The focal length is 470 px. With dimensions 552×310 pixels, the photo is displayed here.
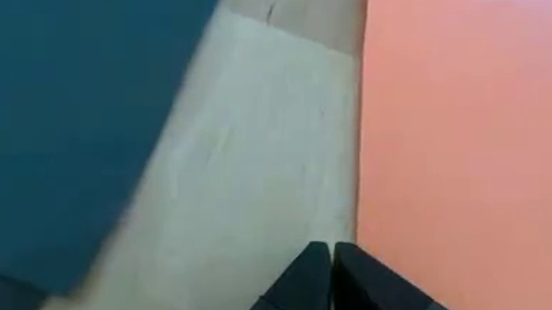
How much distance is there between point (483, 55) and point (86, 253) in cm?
12.1

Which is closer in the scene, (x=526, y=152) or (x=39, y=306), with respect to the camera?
(x=39, y=306)

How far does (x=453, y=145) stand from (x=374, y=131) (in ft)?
0.07

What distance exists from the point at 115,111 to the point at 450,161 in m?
0.09

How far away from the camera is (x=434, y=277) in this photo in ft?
0.36

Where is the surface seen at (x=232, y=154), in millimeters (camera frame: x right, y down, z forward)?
(-11, 0, 117)

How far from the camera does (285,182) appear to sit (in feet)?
0.38

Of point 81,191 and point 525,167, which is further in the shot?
point 525,167

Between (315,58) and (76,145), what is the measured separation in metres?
0.07

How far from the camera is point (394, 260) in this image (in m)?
0.11

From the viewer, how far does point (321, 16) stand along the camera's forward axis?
138 mm

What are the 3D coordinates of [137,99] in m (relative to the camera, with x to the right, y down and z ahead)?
(-0.034, -0.014, 0.117)

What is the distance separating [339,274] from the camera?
3.45 inches

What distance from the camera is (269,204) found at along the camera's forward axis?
11.3 cm

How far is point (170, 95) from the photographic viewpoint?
0.12 meters

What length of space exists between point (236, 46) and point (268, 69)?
0.035 ft

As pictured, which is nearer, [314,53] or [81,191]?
[81,191]

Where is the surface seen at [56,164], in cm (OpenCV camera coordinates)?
(-5.0, 0.2, 10.7)

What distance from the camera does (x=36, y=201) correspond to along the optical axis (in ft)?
0.34

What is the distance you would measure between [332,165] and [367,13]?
51 mm

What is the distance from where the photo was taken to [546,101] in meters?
0.14
